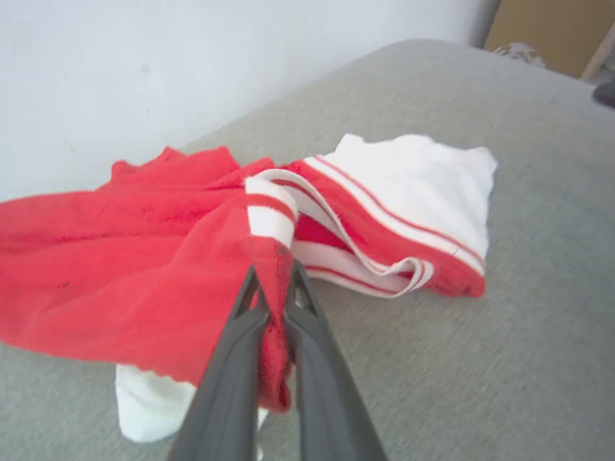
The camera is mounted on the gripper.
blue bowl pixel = Not in frame
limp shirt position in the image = 91,269
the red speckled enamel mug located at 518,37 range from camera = Not in frame
